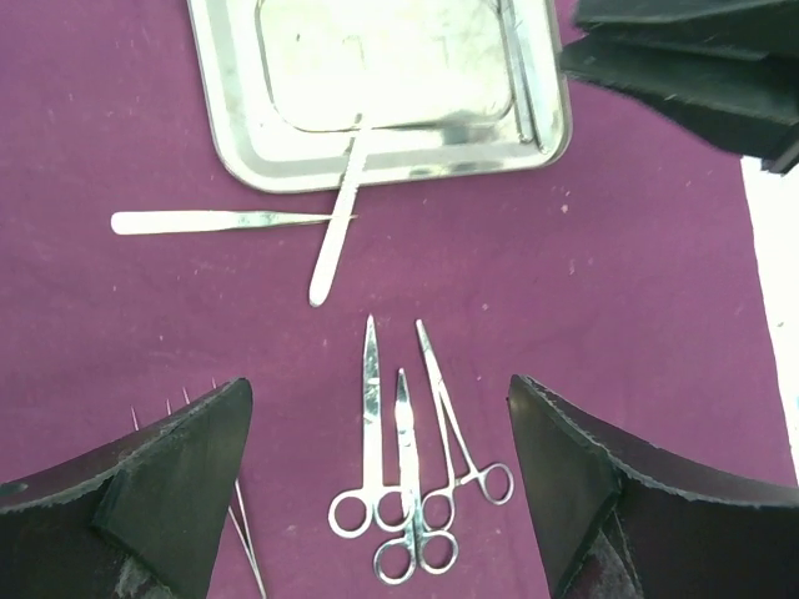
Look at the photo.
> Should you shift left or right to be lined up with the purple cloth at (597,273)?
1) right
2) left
1
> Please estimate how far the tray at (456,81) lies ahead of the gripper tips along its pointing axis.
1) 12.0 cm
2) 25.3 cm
2
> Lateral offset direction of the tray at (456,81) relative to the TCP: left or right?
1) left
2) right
2
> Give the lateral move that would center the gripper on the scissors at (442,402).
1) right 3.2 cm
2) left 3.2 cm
1
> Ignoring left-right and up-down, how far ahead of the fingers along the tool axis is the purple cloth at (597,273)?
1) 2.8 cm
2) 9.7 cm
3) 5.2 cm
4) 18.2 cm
4
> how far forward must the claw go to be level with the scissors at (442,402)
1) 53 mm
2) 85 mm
2
